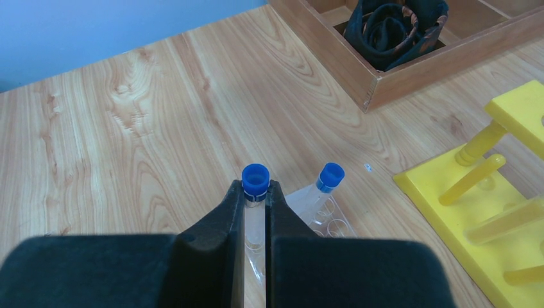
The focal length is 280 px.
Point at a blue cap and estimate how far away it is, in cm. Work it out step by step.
Location: (255, 174)
Edges: (242, 181), (269, 181)
Apparent size = 269 - 242 = 27 px
True size ≈ 1.2 cm
Distance from the camera = focal length × true size / apparent size = 280 × 1.2 / 27 = 12.4 cm
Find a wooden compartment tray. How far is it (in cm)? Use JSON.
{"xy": [490, 25], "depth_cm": 30.1}
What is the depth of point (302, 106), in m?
0.30
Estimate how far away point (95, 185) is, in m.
0.26
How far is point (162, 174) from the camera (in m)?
0.26
